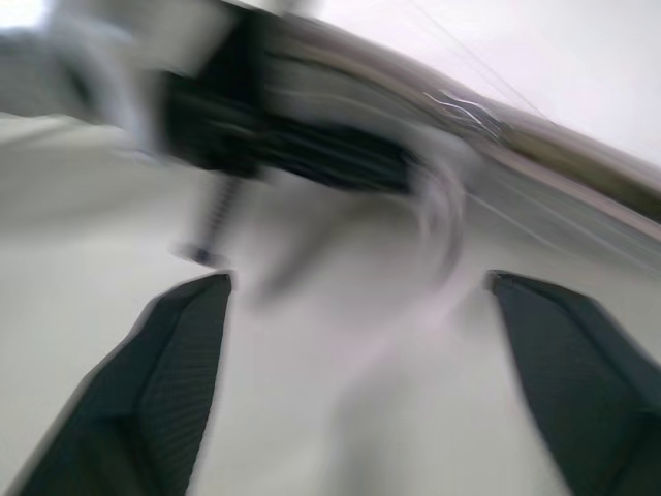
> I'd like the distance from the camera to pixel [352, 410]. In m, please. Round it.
0.15
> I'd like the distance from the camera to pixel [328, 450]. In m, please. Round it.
0.14
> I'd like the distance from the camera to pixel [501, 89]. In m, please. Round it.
0.28
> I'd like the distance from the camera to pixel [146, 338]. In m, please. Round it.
0.07
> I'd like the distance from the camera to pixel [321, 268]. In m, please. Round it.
0.18
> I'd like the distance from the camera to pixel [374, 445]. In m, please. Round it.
0.14
